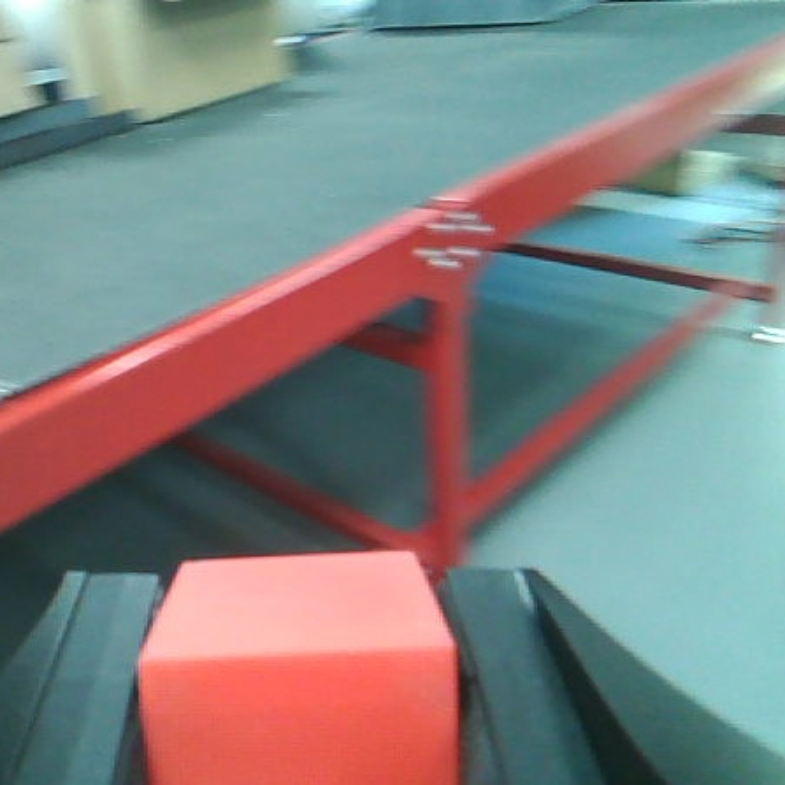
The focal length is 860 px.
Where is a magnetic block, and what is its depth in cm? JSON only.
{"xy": [301, 694], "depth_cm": 9.3}
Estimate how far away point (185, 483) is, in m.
1.965
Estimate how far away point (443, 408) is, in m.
1.258
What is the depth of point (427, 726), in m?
0.093
